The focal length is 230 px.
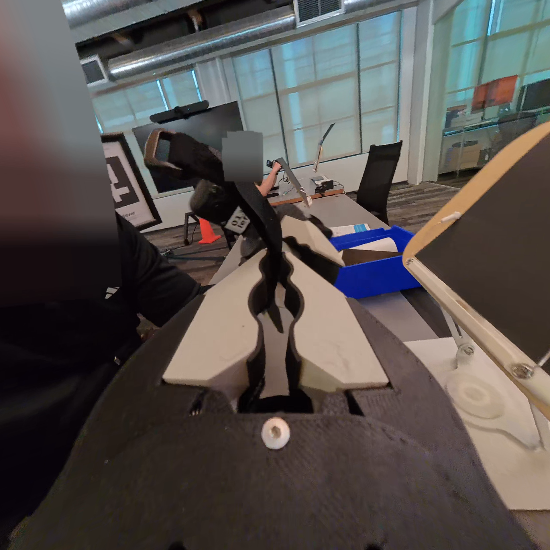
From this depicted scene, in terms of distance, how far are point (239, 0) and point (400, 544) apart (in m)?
5.464

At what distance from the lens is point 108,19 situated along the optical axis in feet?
8.399

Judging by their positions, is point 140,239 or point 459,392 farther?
point 140,239

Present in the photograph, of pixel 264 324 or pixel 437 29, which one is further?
pixel 437 29

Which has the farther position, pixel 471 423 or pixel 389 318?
pixel 389 318

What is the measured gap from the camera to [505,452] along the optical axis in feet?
0.855

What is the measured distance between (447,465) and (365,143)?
5.727 metres

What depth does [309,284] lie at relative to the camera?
102 mm

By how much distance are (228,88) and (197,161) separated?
552.1cm

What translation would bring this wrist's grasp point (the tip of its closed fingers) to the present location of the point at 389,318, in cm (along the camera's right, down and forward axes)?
(24.4, 10.8, 34.0)

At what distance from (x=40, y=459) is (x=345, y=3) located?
5.173m

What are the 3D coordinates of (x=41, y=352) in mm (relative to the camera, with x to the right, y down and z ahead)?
(-295, 98, 292)

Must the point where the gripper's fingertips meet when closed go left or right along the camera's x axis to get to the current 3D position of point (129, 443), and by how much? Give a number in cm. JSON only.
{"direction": "left", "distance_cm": 3.3}

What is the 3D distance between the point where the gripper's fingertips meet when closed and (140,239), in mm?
379

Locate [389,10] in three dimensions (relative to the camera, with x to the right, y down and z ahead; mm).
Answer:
(1866, -4306, 3752)

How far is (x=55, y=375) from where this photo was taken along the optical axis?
11.96 inches

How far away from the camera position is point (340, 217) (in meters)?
1.313

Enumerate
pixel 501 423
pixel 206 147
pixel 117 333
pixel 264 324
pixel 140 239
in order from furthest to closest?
pixel 264 324 → pixel 140 239 → pixel 117 333 → pixel 501 423 → pixel 206 147

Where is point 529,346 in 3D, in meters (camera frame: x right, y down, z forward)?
(0.200, 0.056, 0.181)

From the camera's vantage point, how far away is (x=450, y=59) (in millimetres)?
3785

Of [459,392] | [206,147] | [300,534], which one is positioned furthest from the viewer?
[459,392]

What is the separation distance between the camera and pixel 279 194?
2268 mm

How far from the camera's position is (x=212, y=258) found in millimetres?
3157

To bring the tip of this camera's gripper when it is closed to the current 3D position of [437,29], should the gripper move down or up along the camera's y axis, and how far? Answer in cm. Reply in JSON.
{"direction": "up", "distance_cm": 385.9}

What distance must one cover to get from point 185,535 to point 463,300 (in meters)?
0.302

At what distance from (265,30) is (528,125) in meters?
4.268

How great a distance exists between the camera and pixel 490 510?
0.140 ft
